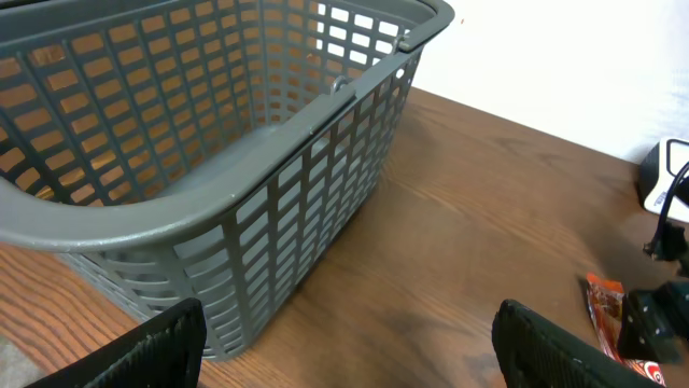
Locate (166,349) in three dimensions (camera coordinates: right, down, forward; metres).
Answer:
(-0.041, 0.035, 0.079)

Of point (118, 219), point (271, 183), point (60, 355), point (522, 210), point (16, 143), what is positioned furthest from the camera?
point (522, 210)

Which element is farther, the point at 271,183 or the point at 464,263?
the point at 464,263

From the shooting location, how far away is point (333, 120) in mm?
205

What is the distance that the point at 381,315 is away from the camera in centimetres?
41.2

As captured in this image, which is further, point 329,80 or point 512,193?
point 512,193

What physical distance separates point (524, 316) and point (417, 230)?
435mm

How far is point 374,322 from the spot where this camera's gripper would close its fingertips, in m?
0.331

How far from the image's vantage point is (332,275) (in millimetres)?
444

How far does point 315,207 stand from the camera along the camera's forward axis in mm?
312

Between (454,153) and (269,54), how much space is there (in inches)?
14.58

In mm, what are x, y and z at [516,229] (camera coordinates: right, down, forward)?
(256, 51, 529)

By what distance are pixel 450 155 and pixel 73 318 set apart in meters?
0.599

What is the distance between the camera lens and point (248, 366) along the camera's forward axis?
14.13 inches

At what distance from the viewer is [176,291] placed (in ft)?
0.666

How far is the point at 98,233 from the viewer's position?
12.8cm

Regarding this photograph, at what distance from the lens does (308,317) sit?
0.402 m

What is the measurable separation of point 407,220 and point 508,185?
21.2 cm

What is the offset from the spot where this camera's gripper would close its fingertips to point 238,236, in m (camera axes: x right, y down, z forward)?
(-0.063, -0.009, 0.109)

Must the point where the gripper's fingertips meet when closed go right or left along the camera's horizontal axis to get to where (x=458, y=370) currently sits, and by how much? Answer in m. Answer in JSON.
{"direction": "right", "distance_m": 0.120}

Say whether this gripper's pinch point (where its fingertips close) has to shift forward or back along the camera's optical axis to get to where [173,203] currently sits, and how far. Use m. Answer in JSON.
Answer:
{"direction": "forward", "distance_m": 0.045}

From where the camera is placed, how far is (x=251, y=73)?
0.530m

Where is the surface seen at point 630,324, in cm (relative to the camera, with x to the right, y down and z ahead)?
(28.6, 13.1, 35.0)

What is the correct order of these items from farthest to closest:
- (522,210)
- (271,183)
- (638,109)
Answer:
(638,109), (522,210), (271,183)

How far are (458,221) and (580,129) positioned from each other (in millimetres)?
392

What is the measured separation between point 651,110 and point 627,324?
469 millimetres

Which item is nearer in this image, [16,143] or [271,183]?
[271,183]
